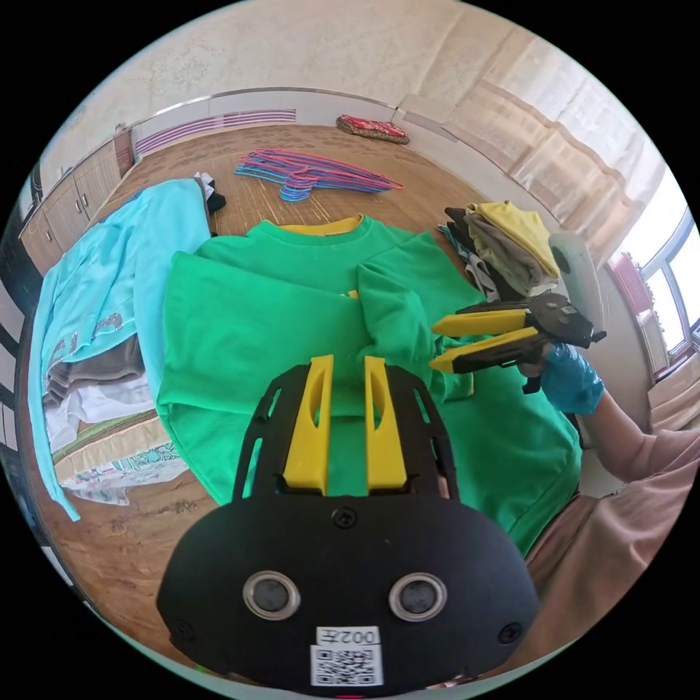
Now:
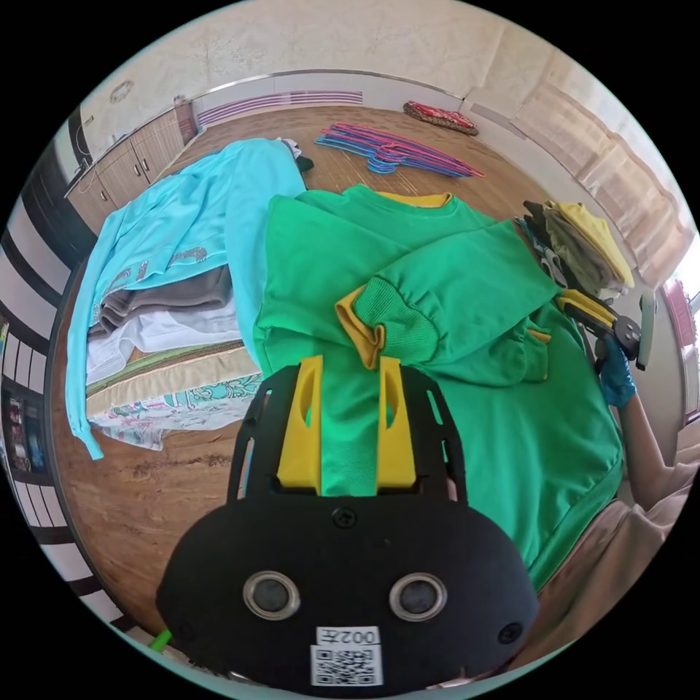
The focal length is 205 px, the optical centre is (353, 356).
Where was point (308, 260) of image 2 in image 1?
[202, 325]
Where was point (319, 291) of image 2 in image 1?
[210, 359]
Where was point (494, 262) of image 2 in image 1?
[406, 283]
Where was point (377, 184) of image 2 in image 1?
[287, 215]
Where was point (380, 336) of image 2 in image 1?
hidden
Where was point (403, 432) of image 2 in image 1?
moved
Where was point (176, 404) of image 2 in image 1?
[123, 468]
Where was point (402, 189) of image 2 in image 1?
[312, 218]
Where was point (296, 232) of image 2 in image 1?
[192, 294]
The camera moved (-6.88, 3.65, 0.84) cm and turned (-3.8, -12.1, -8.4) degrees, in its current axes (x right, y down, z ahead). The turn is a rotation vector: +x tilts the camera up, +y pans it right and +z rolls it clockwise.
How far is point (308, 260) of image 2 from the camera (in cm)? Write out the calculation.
Same point in image 1: (202, 325)
Lens distortion: too large to triangulate
Depth ~ 21.1 cm
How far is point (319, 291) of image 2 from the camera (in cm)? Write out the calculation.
Same point in image 1: (210, 359)
Lens distortion: too large to triangulate
Depth ~ 19.6 cm
